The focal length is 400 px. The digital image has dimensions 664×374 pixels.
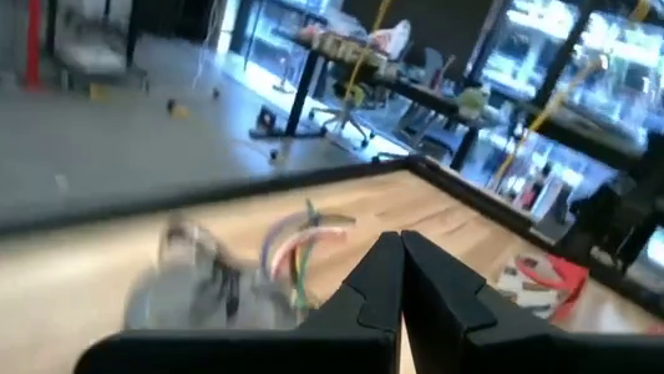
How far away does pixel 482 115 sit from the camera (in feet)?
7.00

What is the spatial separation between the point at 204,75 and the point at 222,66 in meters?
0.52

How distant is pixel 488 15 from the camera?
330.5cm

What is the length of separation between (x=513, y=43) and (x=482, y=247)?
3.23m

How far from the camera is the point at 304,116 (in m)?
3.96

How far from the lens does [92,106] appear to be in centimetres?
280.3

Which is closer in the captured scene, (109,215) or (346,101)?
(109,215)

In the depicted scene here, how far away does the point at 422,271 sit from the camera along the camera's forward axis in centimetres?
7.6

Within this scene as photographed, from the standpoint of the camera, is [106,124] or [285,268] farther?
[106,124]

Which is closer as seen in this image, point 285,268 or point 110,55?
point 285,268

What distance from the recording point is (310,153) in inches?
130.11

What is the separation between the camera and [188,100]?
3.51 m

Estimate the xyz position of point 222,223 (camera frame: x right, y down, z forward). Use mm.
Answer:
(-131, 44, 494)

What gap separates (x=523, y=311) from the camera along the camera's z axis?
6.1cm

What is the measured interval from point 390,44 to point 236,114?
1.52 m

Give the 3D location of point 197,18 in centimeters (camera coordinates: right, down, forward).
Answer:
(-151.4, -190.9, 457.1)

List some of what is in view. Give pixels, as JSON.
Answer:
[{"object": "grey coil", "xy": [193, 281]}]

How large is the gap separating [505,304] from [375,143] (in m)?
3.86
